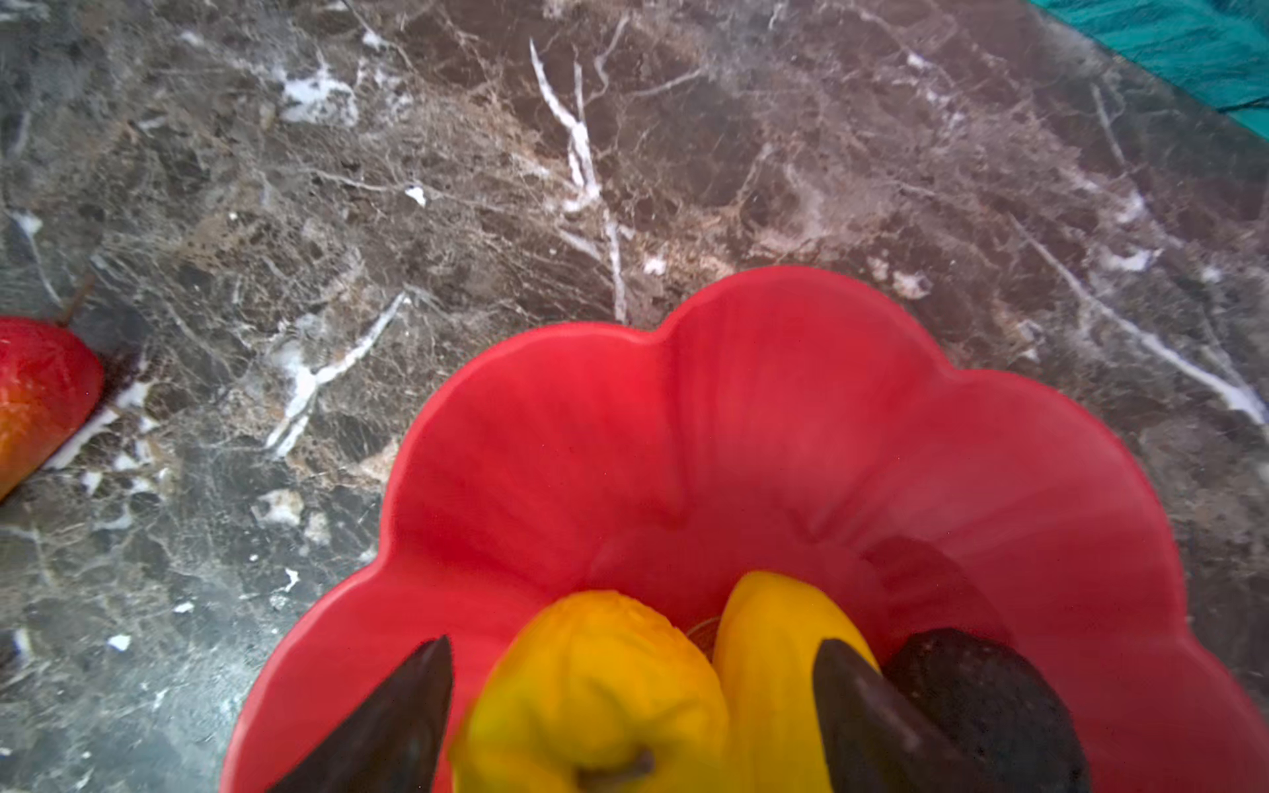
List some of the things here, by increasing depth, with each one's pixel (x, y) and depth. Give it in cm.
yellow bell pepper: [601, 687]; 9.5 cm
dark avocado: [993, 704]; 11.9 cm
yellow bell pepper: [772, 627]; 12.3 cm
red bowl: [799, 423]; 14.7 cm

